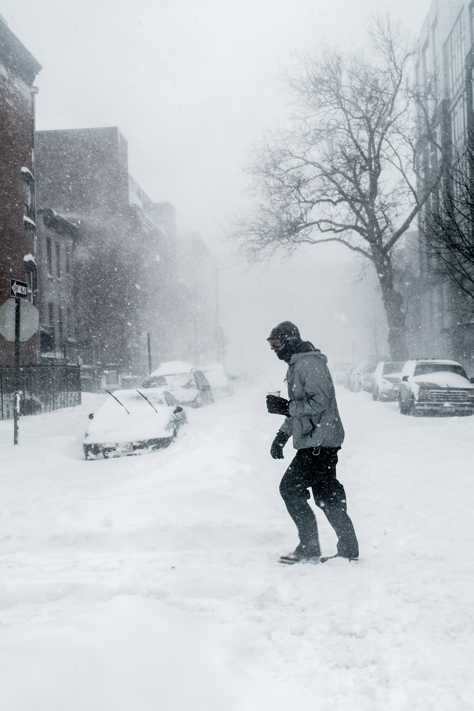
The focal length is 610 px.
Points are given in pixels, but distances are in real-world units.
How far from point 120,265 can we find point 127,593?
45.0 meters

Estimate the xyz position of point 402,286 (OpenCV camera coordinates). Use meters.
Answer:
(14.68, -6.15, 53.88)

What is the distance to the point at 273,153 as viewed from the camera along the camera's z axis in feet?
84.8

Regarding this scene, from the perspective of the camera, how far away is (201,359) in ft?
228

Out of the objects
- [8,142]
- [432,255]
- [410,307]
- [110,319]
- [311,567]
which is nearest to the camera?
[311,567]

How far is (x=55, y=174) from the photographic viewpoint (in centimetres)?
4722

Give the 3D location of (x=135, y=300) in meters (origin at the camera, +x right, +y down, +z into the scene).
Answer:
(-8.36, -4.48, 49.84)

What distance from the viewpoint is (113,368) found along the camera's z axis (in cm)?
4378

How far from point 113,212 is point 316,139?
1000 inches

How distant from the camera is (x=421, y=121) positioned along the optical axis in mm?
28328

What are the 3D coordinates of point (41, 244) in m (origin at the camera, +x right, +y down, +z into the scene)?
(-10.39, -5.88, 32.16)

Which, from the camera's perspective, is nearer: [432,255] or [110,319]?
[432,255]

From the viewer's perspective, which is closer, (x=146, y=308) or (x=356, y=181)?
(x=356, y=181)

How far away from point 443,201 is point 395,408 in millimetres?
8103

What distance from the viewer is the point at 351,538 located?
180 inches

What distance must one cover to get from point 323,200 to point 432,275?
567 inches

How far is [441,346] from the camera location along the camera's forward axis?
4506 centimetres

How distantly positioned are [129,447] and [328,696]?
805 cm

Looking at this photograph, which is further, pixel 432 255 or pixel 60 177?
pixel 60 177

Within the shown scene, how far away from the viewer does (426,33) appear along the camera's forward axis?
45312 mm

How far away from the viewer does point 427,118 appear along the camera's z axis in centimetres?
2497

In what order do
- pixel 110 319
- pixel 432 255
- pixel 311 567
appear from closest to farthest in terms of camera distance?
pixel 311 567 → pixel 432 255 → pixel 110 319

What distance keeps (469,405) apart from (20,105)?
69.0ft
